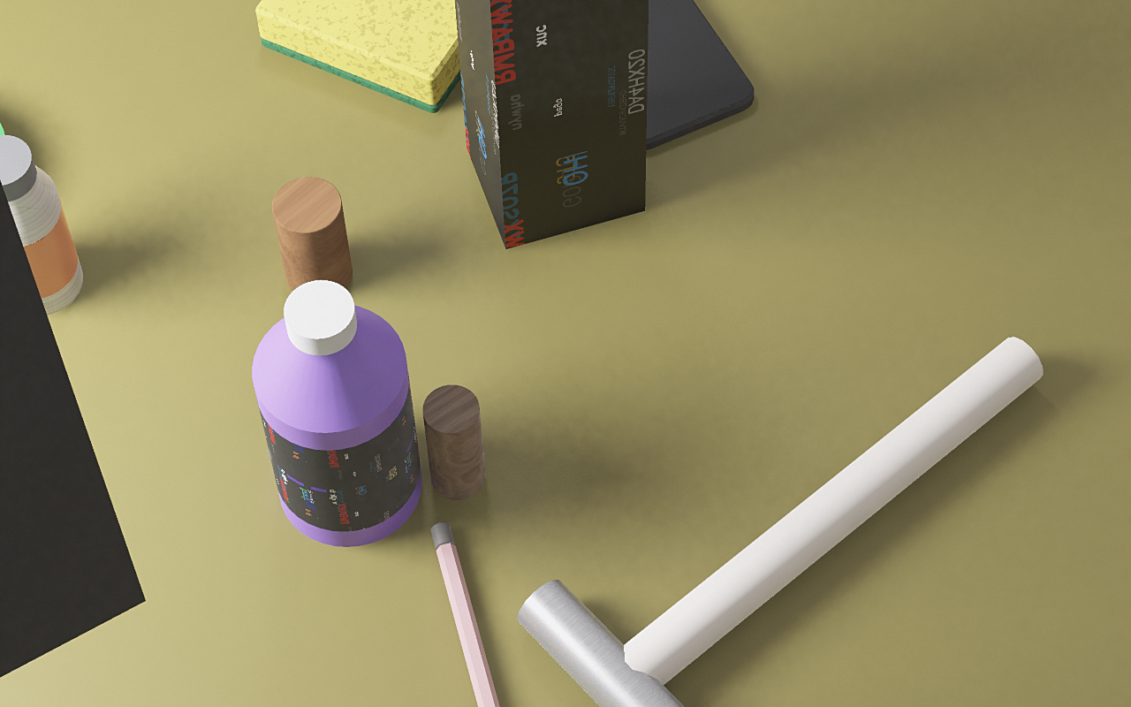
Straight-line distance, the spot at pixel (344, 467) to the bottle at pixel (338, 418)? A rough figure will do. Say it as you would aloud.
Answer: four centimetres
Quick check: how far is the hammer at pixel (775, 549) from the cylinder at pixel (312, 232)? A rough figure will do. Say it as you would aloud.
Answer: twenty-seven centimetres
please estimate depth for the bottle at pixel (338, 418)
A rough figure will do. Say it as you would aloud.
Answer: one hundred seven centimetres
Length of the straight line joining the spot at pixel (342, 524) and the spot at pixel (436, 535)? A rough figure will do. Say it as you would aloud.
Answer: four centimetres
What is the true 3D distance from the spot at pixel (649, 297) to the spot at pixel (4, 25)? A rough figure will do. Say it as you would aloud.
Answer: thirty-nine centimetres
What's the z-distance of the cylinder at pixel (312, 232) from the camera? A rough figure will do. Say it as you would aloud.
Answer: one hundred nineteen centimetres
